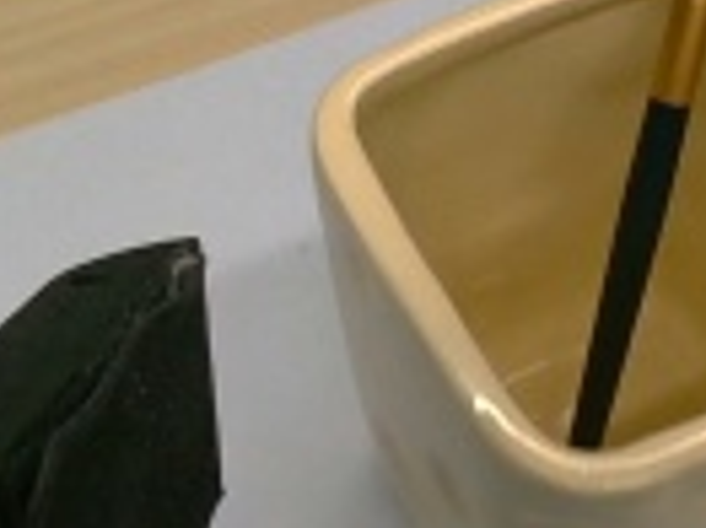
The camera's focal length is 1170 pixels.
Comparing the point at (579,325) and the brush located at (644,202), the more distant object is the point at (579,325).
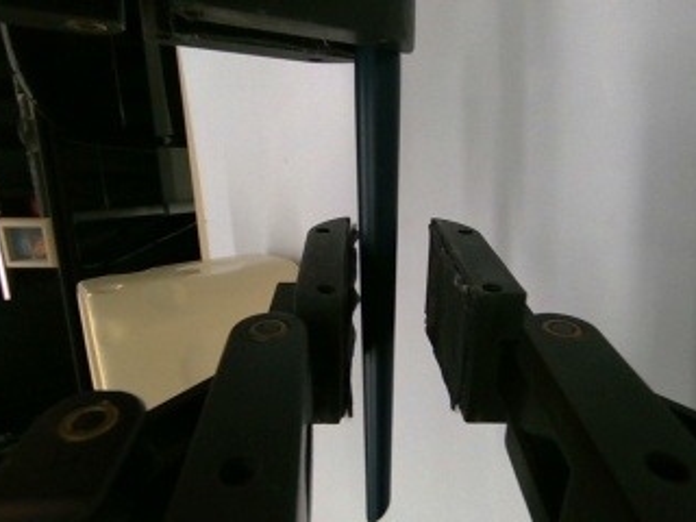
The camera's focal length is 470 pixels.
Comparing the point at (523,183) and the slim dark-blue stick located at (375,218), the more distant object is the point at (523,183).
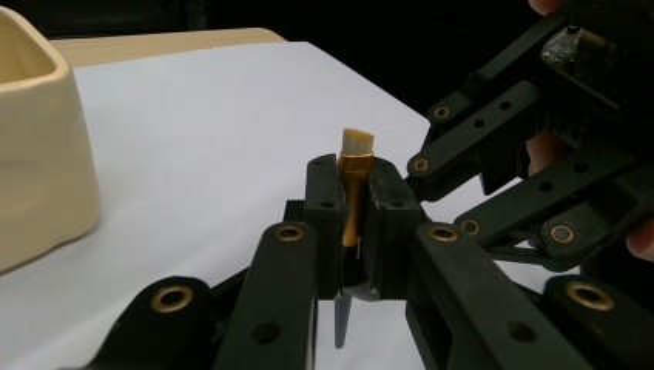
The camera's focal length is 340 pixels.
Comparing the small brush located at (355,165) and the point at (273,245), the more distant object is the small brush located at (355,165).
